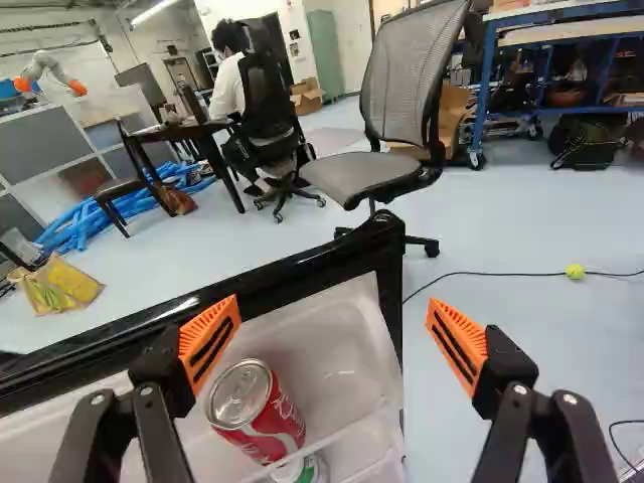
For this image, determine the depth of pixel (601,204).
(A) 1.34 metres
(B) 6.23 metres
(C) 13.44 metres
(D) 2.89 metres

(A) 1.34 metres

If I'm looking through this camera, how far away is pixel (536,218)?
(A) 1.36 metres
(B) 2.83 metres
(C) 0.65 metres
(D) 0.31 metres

(A) 1.36 metres

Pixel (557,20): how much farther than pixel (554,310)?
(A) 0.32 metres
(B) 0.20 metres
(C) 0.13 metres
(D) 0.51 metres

(D) 0.51 metres

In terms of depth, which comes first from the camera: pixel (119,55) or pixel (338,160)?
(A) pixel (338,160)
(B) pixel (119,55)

(A) pixel (338,160)

